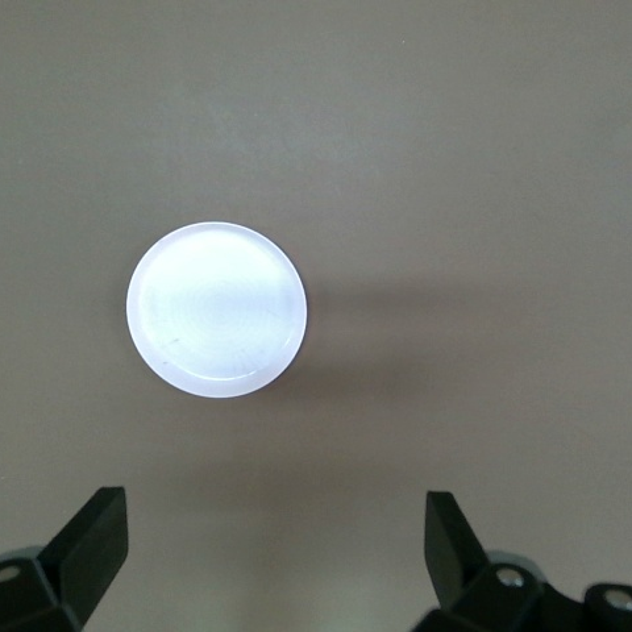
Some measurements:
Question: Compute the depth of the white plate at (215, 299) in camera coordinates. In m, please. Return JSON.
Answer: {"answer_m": 0.539}

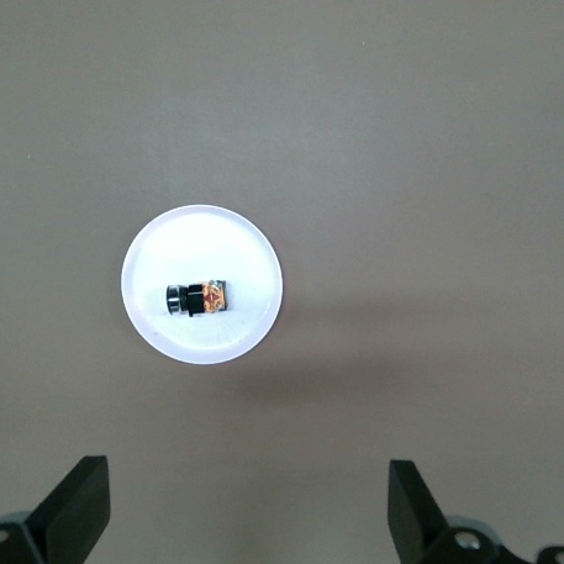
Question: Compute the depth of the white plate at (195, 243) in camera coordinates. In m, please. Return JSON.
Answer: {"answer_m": 0.557}

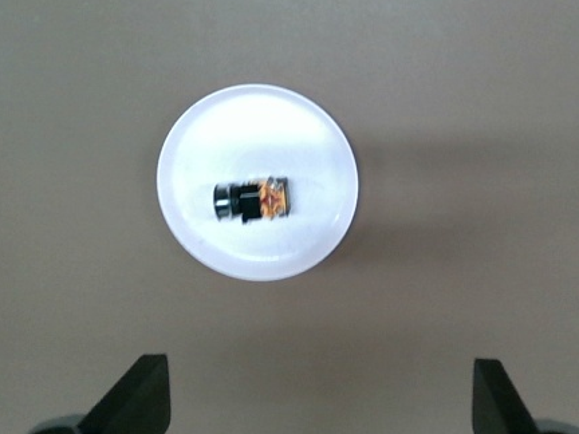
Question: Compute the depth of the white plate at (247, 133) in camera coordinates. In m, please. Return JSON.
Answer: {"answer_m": 0.482}

